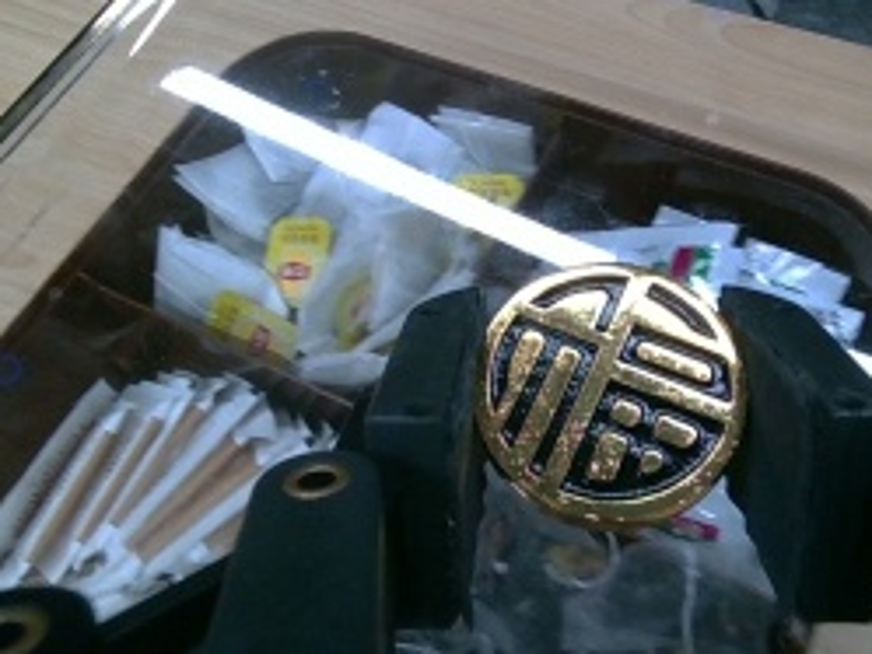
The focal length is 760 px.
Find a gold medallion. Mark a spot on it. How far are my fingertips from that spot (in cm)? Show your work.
Where the fingertips would meet: at (598, 337), depth ≈ 11.2 cm
Gold medallion: at (614, 379), depth ≈ 8.9 cm
Ahead = object depth − fingertip depth = 8.9 − 11.2 = -2.3 cm
Right of the fingertips ≈ 0.0 cm
Down from the fingertips ≈ 0.4 cm
Total distance = √(ahead² + right² + down²) = √((-2.3)² + 0.0² + 0.4²) = 2.3 cm
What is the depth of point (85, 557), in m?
0.23
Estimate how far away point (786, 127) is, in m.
0.33
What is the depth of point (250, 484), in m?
0.23
